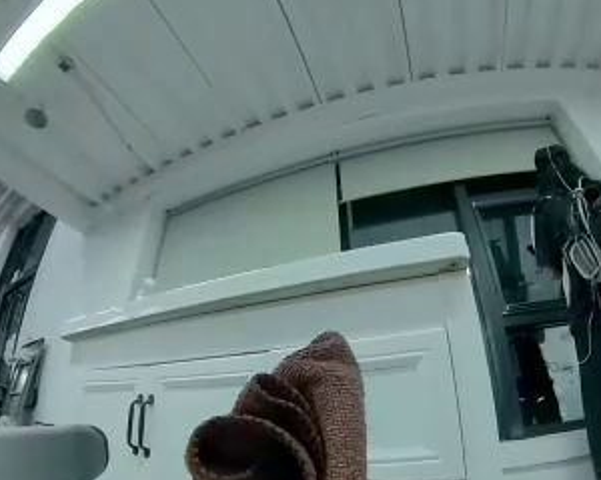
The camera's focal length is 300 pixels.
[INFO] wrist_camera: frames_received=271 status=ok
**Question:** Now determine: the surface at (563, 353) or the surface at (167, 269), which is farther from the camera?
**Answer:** When the surface at (563, 353) and the surface at (167, 269) are compared by camera distance, the farther is the surface at (167, 269).

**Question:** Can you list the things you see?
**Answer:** I see a brown cloth, a white cabinet with dark handles, window blinds, a dark-framed window and a ceiling light.

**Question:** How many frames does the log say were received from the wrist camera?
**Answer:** 271 frames

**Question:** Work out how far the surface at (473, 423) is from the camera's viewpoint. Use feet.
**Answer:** Along the camera's viewing axis, the surface at (473, 423) is 1.0 feet out.

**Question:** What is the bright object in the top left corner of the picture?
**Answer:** It's a lit ceiling light.

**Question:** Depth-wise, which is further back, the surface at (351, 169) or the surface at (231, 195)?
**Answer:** Checking the surface at (351, 169) against the surface at (231, 195), the farther from the camera turns out to be the surface at (231, 195).

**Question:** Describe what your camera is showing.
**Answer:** A folded brown cloth is held up in front of a white cabinet, with partly covered windows behind it and a white panelled ceiling above.

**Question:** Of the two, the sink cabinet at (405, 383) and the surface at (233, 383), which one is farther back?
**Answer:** Between the surface at (233, 383) and the sink cabinet at (405, 383), the one that lies farther from the camera is the surface at (233, 383).

